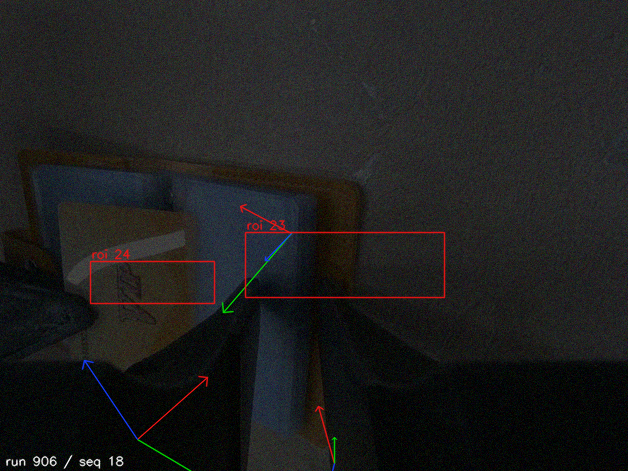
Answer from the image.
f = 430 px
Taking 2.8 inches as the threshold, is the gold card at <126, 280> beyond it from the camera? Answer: Yes.
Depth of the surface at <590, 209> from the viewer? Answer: About 4.5 inches.
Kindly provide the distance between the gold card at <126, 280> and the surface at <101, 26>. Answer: About 4.1 inches.
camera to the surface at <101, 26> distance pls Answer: About 6.7 inches.
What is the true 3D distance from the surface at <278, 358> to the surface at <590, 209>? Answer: About 4.2 inches.
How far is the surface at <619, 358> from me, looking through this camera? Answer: About 4.7 inches.
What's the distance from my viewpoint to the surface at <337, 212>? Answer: About 5.7 inches.
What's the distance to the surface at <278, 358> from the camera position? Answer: About 6.1 inches.
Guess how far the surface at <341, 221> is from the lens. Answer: About 5.7 inches.
